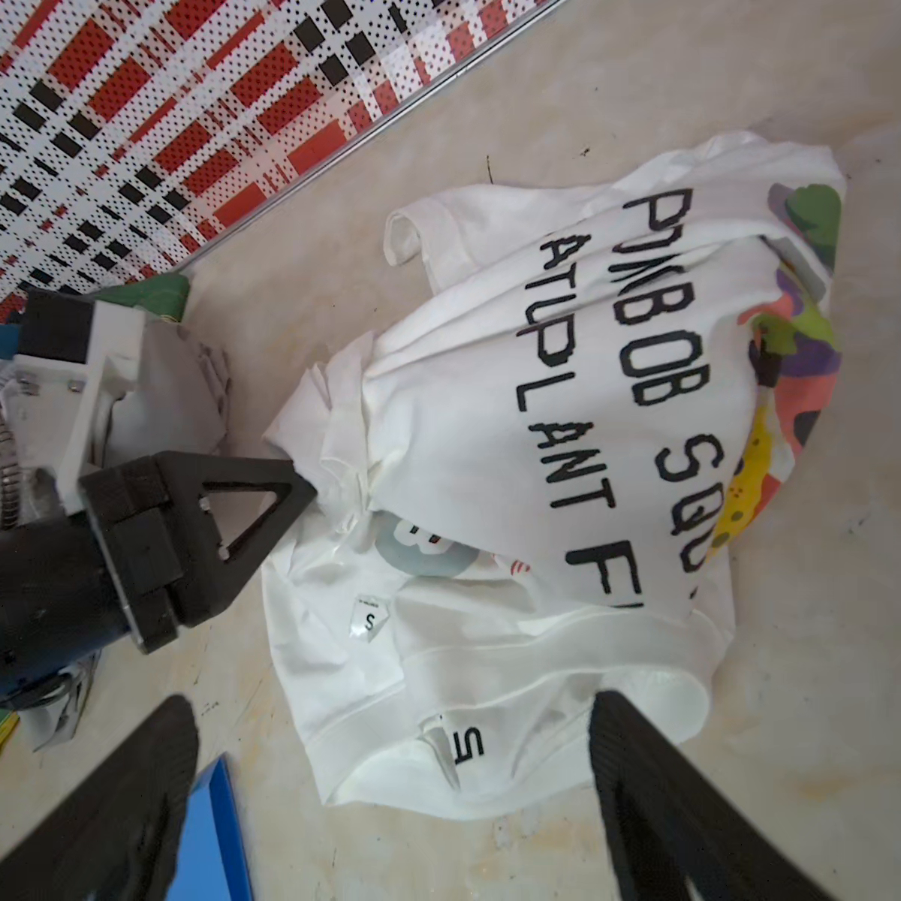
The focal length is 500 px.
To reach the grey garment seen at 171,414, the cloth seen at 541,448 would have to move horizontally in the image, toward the left.
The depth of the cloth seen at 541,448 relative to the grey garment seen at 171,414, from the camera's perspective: closer.
